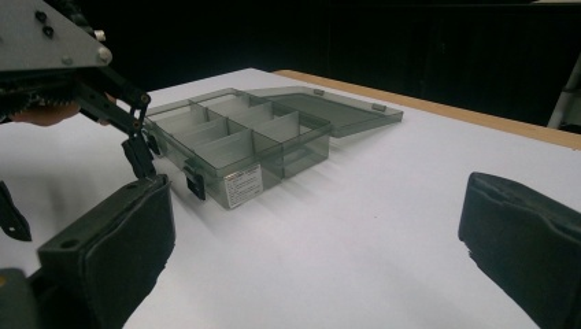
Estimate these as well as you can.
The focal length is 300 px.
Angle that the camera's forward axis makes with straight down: 60°
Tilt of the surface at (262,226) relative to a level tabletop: 0°
